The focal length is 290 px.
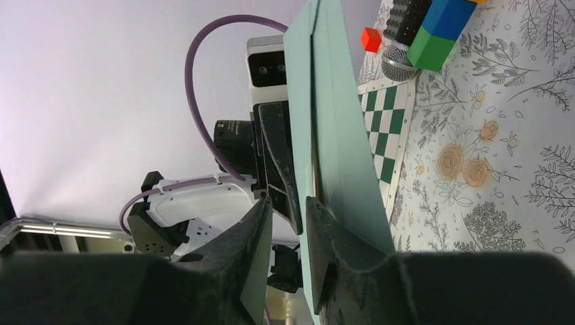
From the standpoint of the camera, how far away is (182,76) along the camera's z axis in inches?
28.02

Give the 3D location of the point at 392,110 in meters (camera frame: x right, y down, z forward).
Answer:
(0.159, -0.085, 0.453)

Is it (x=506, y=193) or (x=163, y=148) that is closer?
(x=506, y=193)

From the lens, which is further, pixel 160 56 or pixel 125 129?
pixel 125 129

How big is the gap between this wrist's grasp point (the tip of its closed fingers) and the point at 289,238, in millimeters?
873

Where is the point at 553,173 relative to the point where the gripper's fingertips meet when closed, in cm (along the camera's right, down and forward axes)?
(18.5, -1.3, 5.3)

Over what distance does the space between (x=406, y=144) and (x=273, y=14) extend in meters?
0.436

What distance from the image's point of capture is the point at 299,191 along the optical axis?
221 mm

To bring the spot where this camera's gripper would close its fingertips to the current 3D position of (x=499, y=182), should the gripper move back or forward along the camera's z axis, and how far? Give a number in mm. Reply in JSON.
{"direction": "forward", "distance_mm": 97}

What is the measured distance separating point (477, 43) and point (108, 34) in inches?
28.54

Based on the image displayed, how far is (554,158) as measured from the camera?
0.667 ft

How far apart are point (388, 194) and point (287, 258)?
0.293 meters

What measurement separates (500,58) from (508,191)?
12.2cm

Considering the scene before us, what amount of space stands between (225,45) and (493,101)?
576 mm

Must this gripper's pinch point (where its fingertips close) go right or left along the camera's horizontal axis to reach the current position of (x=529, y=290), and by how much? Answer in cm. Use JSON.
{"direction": "right", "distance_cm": 2.6}

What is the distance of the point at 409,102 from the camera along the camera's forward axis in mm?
406

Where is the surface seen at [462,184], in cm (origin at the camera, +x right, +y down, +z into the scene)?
(17.0, 1.8, 28.8)

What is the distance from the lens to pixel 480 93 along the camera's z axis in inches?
11.00

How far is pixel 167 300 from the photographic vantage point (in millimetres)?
35

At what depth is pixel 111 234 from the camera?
95.7 cm

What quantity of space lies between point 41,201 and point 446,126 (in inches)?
44.49

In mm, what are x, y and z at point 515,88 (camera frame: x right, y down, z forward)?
(188, -65, 242)

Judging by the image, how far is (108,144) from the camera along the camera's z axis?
808mm

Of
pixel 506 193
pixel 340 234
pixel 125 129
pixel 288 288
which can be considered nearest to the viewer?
pixel 340 234

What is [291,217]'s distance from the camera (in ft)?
0.741

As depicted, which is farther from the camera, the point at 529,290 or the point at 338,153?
the point at 338,153

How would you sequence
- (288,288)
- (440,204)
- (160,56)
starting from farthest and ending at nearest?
(160,56), (288,288), (440,204)
